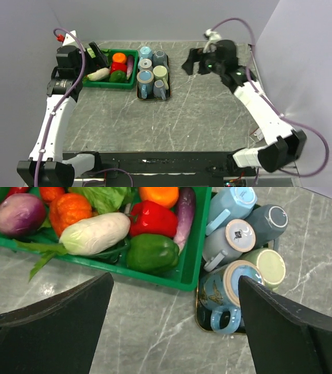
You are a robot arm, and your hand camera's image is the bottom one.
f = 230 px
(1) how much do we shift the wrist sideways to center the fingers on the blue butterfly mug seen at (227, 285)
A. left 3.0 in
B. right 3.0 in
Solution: B
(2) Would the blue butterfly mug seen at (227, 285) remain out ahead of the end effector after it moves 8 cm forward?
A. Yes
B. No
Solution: A
